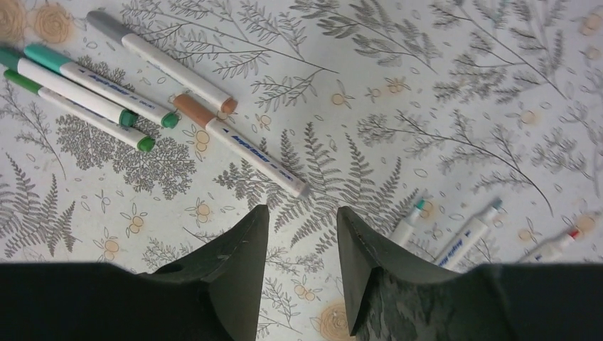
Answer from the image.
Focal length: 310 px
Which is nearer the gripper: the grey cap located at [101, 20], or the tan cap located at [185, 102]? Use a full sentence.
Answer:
If you compare the grey cap located at [101, 20] and the tan cap located at [185, 102], the one nearest the gripper jaws is the tan cap.
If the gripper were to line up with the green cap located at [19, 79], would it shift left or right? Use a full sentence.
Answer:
Relative to the gripper, the green cap located at [19, 79] is on the left.
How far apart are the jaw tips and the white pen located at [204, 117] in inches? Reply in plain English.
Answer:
Straight-line range from the fingertips to the white pen located at [204, 117]: 5 in.
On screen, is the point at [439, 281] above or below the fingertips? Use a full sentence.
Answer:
The point at [439, 281] appears below the fingertips in the picture.
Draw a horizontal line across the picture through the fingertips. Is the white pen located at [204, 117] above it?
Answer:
Yes.
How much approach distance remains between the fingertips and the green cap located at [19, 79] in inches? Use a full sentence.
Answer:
The approach depth from the fingertips to the green cap located at [19, 79] is about 5 in.
